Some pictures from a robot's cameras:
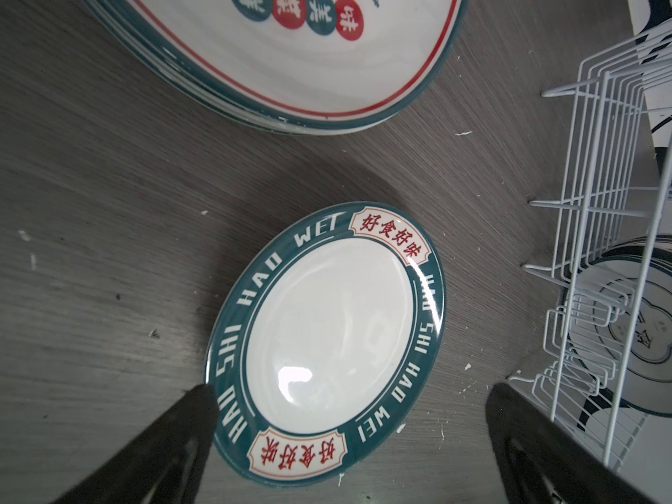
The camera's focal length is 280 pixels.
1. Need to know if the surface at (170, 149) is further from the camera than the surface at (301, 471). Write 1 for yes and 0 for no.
0
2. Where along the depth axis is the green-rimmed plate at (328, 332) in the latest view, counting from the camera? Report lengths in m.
0.18 m
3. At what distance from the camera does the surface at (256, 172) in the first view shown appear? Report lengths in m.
0.16 m
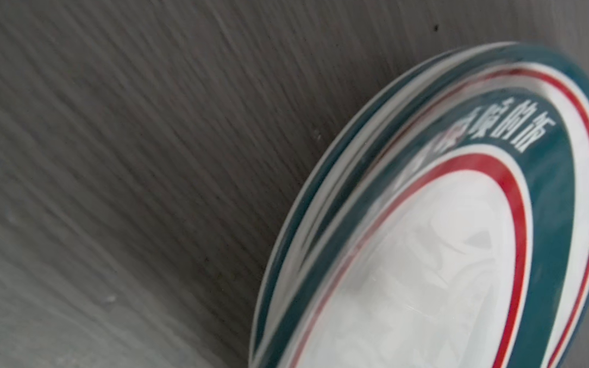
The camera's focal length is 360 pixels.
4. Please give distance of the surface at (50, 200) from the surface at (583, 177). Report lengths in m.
0.20 m
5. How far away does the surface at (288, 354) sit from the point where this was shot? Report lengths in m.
0.07 m
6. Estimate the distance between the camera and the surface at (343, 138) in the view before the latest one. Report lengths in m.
0.19 m
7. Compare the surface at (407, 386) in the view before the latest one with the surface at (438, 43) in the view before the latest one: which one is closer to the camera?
the surface at (438, 43) in the view before the latest one
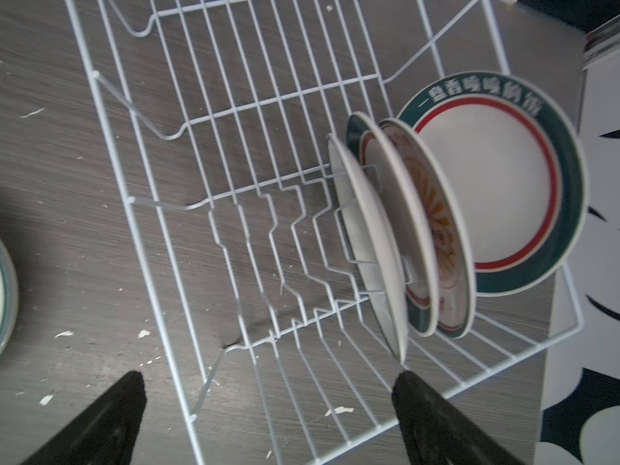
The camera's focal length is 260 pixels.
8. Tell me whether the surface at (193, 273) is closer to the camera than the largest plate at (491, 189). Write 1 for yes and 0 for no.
0
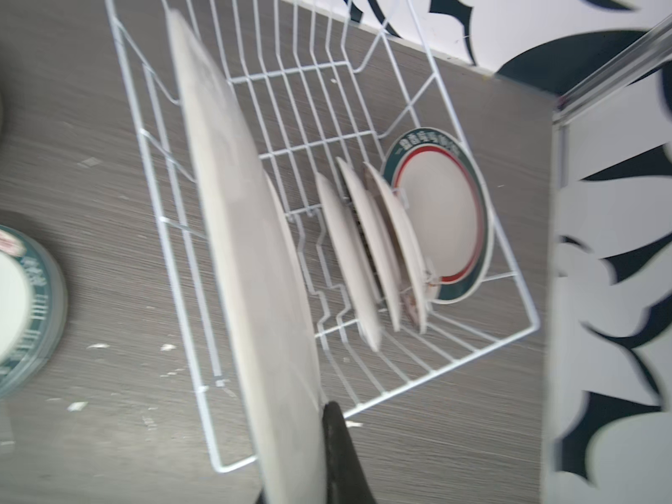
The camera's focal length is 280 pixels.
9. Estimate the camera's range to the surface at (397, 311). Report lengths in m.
0.25 m
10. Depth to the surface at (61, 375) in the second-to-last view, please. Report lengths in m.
0.23 m
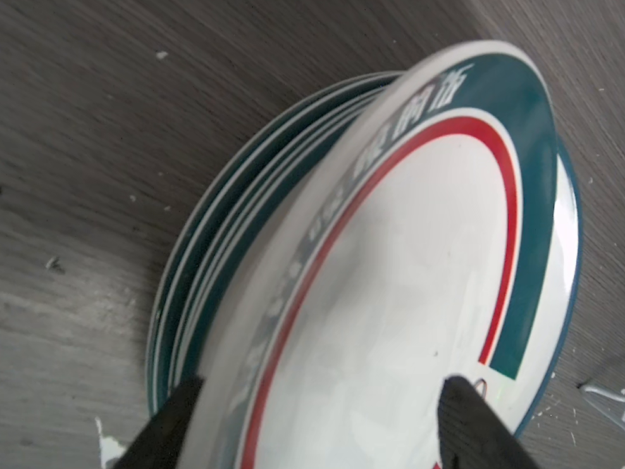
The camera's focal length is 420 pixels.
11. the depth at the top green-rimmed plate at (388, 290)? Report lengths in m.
0.15 m
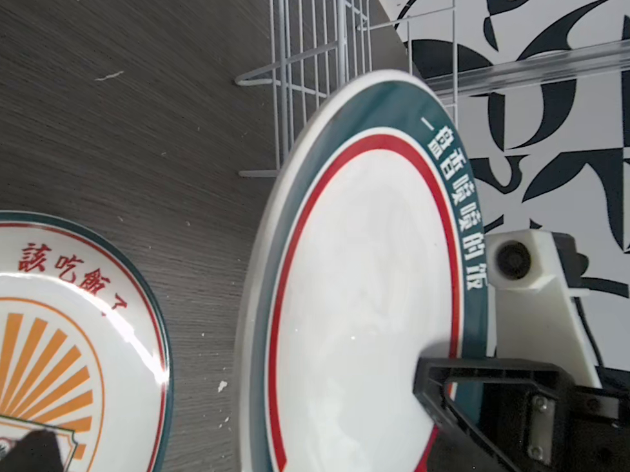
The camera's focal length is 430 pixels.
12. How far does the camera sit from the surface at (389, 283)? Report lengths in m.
0.20 m
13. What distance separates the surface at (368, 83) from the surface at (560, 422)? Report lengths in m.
0.18 m
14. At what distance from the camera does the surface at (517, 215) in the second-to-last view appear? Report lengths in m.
0.16 m
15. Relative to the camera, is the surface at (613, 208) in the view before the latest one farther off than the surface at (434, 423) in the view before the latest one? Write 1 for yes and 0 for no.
1
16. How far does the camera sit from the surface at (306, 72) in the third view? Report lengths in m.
0.31 m
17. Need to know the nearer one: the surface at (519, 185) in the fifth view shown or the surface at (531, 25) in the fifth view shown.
the surface at (519, 185) in the fifth view shown
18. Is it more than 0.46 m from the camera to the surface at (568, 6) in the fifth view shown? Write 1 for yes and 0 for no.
0
